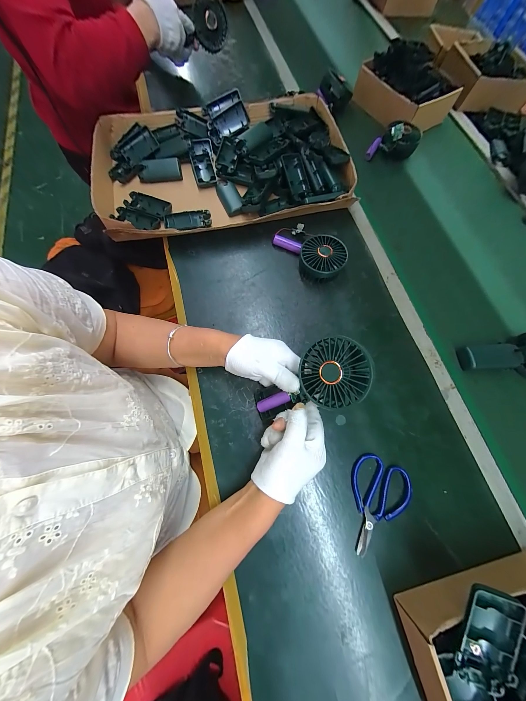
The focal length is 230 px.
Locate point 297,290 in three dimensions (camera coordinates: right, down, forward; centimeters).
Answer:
(6.7, -11.8, 44.3)

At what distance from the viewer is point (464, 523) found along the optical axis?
31.7 centimetres

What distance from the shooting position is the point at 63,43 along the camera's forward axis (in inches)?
16.20

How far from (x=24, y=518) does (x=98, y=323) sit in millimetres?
221

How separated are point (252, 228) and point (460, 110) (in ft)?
2.46

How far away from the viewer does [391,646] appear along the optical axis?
0.28 meters

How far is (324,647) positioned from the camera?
27.6 cm

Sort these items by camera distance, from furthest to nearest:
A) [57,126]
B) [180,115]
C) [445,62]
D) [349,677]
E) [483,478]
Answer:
[445,62] > [57,126] > [180,115] > [483,478] > [349,677]

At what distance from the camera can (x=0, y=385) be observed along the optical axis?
0.17m

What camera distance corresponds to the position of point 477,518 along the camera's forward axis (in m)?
0.32

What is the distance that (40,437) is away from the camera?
0.18 metres

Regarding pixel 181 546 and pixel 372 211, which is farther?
pixel 372 211

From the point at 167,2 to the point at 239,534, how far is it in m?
1.00

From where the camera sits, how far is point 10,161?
4.496 ft

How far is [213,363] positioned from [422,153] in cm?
78.6

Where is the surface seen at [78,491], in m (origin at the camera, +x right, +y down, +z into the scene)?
(-0.151, 0.116, 0.186)

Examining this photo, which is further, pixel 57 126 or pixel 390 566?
pixel 57 126

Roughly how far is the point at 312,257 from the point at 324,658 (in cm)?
56.6

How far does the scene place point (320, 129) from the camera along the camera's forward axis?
0.53 meters

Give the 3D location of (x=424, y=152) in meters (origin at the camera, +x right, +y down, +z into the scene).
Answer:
(0.432, -0.531, 0.608)

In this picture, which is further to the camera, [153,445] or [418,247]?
[418,247]

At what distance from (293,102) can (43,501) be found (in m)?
0.83

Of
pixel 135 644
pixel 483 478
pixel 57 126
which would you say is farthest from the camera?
pixel 57 126
